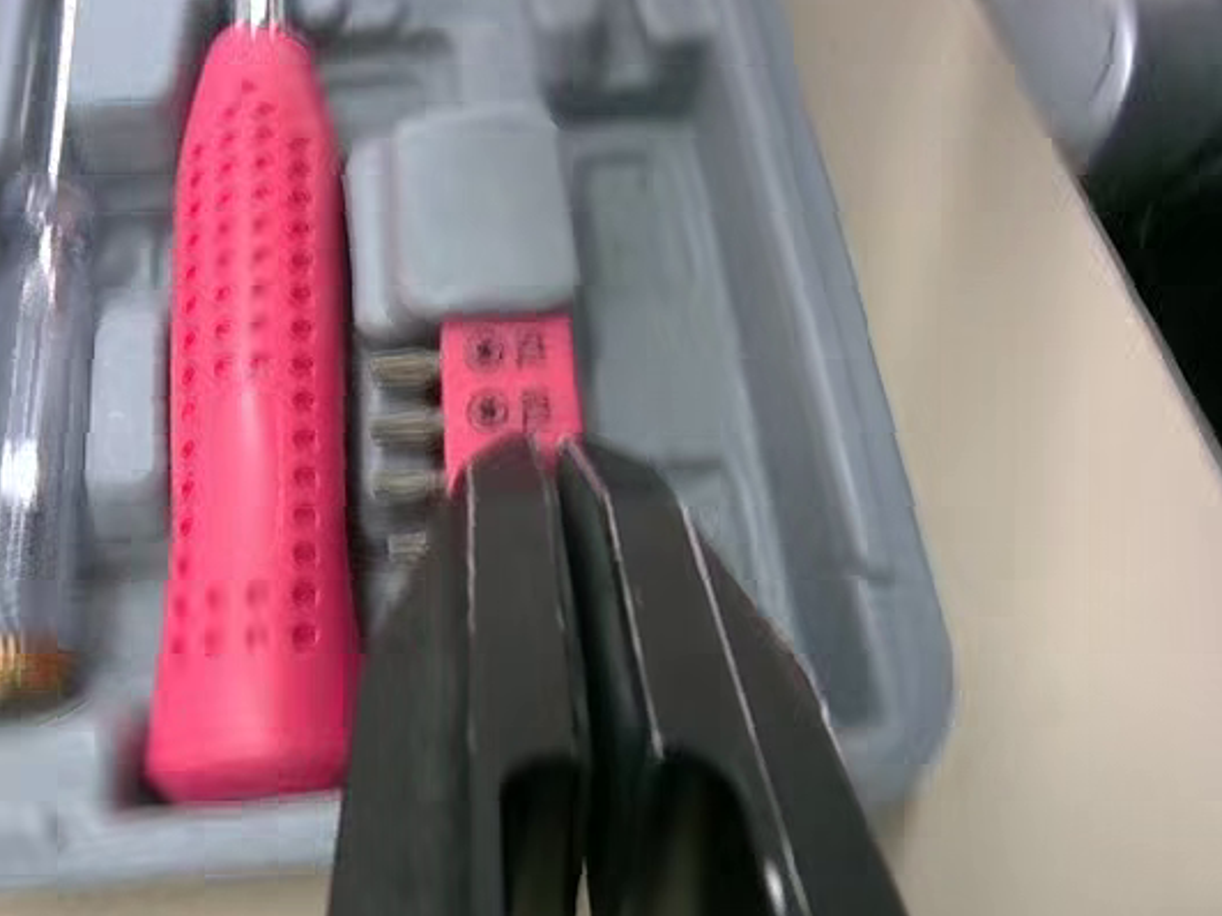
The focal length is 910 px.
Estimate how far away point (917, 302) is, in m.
0.12
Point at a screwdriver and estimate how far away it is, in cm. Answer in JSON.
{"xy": [256, 666], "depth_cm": 8.9}
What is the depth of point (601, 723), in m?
0.06
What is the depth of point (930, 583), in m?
0.10
